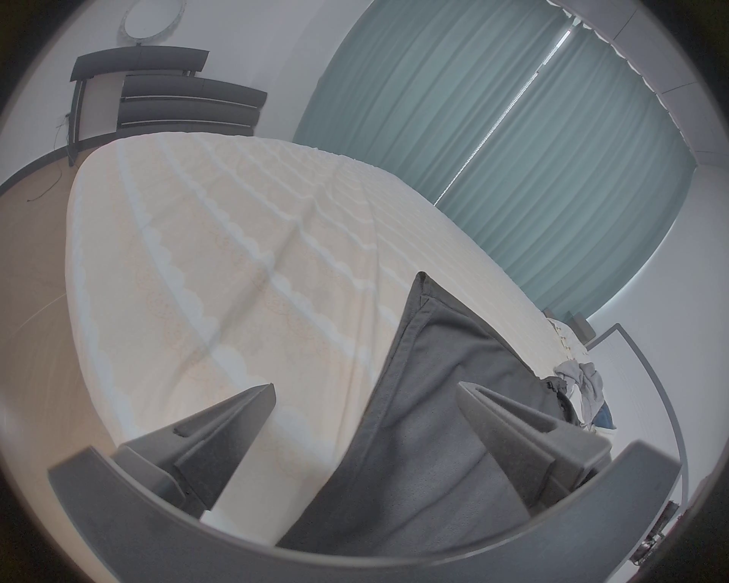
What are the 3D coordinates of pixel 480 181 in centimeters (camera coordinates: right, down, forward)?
(90.1, -84.9, 126.0)

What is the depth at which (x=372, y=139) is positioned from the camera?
1.497 meters

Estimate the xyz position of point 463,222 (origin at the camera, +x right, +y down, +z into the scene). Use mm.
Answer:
(808, -562, 1443)

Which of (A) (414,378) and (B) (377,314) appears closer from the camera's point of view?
(A) (414,378)

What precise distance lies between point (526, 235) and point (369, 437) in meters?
1.779

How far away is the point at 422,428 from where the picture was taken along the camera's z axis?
14.1 centimetres

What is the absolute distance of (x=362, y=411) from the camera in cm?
13.1

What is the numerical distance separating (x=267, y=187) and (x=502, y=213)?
5.401 feet

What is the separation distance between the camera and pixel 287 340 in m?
0.139

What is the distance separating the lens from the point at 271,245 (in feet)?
0.611

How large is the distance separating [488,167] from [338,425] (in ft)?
5.821

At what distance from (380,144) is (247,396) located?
197.2 cm

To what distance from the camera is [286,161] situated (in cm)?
37.8

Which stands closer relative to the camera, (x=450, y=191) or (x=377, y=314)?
(x=377, y=314)

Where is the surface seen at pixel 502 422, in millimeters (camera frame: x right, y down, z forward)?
(50, 47, 53)

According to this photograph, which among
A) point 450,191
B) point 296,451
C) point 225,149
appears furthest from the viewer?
point 450,191

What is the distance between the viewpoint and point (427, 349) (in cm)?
20.8

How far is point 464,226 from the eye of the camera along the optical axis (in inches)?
57.10

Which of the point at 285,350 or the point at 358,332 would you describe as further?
the point at 358,332

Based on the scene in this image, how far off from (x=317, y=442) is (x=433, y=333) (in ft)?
0.591

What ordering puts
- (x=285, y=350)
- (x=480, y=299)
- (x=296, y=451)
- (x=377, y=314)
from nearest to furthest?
(x=296, y=451), (x=285, y=350), (x=377, y=314), (x=480, y=299)

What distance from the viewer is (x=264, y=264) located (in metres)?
0.167

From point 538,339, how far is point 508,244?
41.86 inches
